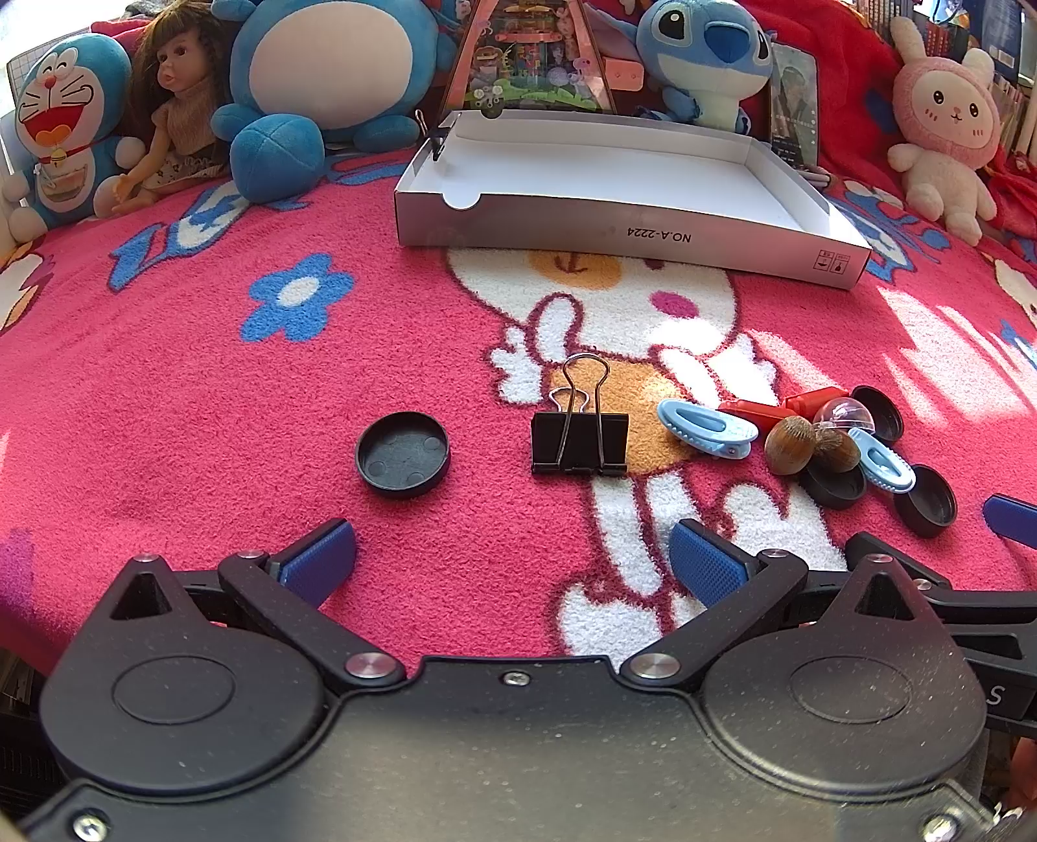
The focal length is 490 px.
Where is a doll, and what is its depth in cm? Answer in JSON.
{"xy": [179, 98], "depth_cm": 33.2}
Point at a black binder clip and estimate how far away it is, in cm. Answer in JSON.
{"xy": [579, 444], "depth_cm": 16.6}
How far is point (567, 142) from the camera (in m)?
0.410
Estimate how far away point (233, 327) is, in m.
0.219
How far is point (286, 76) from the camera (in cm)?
31.1
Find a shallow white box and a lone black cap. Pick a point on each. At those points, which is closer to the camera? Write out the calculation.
Shallow white box: at (649, 224), depth ~ 24.8 cm
Lone black cap: at (402, 454), depth ~ 16.7 cm
Depths: 16.7 < 24.8
Closer: lone black cap
